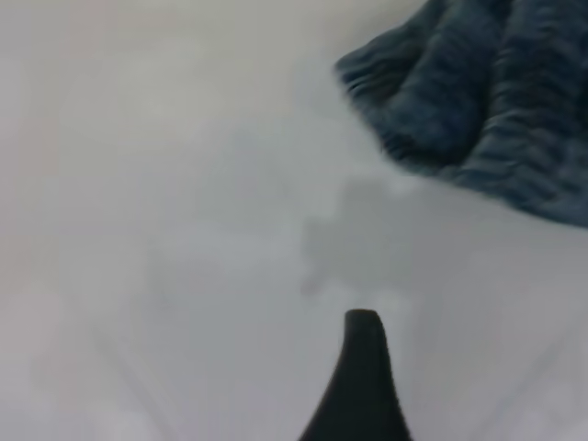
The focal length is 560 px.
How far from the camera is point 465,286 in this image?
309mm

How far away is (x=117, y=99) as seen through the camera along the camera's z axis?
12.93 inches

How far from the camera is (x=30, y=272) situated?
36.5 cm

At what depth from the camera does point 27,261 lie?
36.4 cm

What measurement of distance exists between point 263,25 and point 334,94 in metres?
0.053

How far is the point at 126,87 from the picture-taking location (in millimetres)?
326

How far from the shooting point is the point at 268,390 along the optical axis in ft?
1.139

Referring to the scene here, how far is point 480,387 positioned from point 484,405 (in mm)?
11

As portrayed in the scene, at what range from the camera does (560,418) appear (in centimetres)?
31.5

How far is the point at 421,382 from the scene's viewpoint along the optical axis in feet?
1.073

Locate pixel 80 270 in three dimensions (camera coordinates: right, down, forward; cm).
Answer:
(-13.8, 2.7, 35.7)

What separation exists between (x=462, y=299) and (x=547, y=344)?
0.050 m

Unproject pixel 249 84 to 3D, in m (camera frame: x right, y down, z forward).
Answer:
(-0.028, -0.079, 0.310)

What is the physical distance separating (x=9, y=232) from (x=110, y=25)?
148 mm

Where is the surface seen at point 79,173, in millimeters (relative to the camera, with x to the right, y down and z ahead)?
(-133, -33, 343)

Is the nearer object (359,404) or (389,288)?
(359,404)

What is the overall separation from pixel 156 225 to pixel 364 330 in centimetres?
24.5

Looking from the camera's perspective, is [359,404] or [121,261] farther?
[121,261]

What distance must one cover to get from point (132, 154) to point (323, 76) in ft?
0.401

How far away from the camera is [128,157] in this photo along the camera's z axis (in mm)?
335
